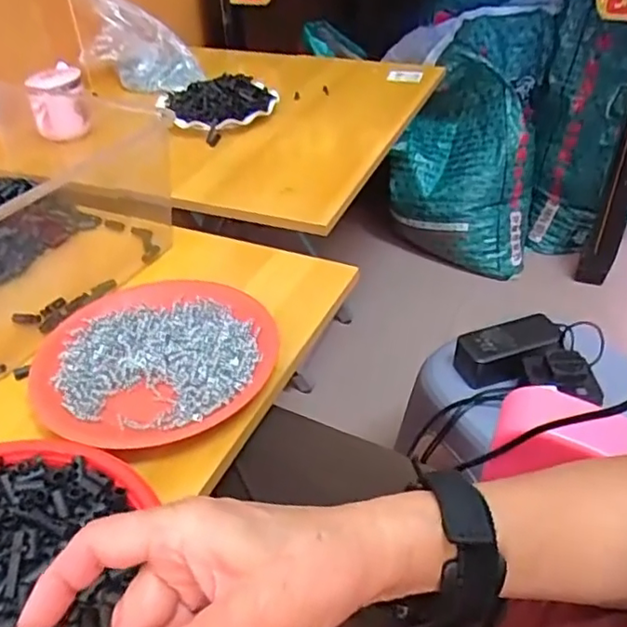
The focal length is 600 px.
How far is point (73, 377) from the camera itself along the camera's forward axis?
48.7 centimetres

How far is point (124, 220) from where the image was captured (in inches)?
27.84

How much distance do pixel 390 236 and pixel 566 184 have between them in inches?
17.33

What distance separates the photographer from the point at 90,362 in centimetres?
50.2

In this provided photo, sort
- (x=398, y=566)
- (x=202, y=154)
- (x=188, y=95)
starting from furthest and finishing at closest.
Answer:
(x=202, y=154) → (x=188, y=95) → (x=398, y=566)

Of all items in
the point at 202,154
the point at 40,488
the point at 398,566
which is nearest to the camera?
the point at 398,566

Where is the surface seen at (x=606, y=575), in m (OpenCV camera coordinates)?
(0.146, 0.130, 0.299)

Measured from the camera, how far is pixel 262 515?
253 millimetres

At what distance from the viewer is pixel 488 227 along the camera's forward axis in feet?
4.611

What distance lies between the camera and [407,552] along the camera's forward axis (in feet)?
0.839

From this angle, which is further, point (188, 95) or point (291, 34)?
point (291, 34)

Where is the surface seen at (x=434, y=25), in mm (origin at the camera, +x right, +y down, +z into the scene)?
(278, -658, 1377)

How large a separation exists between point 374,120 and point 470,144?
378mm

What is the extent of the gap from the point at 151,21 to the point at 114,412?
789 millimetres

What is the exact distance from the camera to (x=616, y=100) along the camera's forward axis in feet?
4.082

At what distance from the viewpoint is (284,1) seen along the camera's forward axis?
4.173ft

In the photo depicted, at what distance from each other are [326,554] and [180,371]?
0.915ft

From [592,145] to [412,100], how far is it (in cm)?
52.2

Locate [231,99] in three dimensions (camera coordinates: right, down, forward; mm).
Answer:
(-121, -314, 882)

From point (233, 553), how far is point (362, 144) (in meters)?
1.003

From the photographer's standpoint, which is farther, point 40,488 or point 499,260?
point 499,260

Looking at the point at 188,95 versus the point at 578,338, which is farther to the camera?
the point at 188,95

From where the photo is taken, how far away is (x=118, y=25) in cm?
101.1
